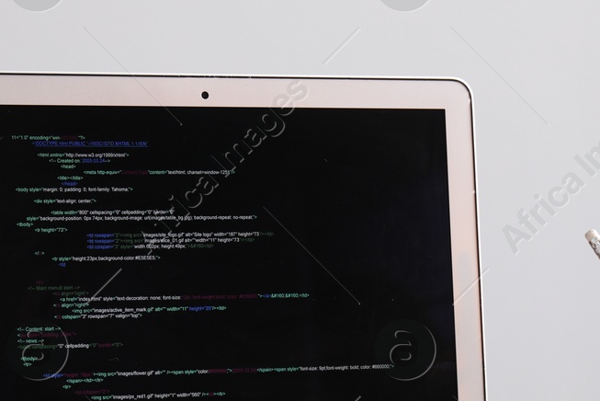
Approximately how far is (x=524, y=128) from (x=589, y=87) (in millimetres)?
123

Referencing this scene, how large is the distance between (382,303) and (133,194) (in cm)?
18

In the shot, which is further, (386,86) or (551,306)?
(551,306)

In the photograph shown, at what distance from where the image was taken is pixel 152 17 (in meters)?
1.80

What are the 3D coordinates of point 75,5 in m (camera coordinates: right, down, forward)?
(-0.31, -0.27, 1.76)

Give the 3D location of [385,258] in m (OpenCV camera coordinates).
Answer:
(0.06, 0.04, 0.85)

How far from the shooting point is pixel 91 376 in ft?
2.53

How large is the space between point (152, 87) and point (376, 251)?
0.18m

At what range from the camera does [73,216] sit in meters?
0.79

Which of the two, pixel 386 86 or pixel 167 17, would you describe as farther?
pixel 167 17

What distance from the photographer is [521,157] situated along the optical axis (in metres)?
1.95

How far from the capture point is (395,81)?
0.86 m

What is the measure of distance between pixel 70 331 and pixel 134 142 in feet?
0.42

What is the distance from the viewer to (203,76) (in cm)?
83

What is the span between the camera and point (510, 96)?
1.94 meters

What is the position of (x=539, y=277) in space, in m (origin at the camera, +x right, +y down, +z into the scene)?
(0.36, 0.12, 1.97)

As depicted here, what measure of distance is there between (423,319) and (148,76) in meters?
0.24

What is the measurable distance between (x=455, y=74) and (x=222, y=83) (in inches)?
43.0

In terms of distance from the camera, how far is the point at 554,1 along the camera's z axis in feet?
6.42

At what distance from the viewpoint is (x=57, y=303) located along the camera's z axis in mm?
775
